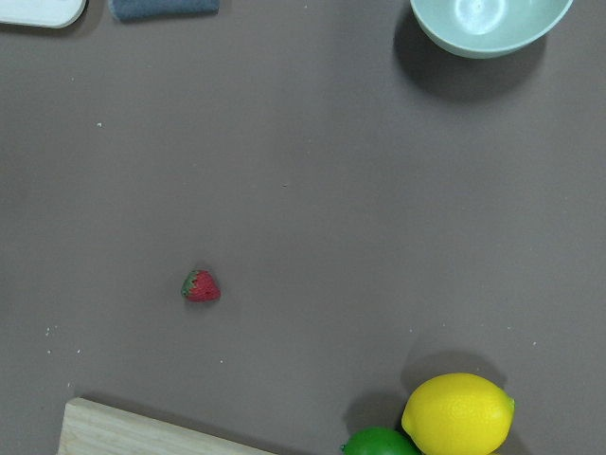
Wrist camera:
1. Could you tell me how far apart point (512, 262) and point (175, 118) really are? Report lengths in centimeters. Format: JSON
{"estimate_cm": 36}
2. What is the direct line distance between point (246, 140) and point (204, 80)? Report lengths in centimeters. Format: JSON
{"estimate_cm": 8}
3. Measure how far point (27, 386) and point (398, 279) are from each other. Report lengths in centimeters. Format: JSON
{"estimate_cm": 42}
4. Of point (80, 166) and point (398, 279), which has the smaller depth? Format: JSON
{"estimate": "point (398, 279)"}
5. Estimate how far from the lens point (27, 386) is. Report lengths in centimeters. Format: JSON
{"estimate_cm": 49}
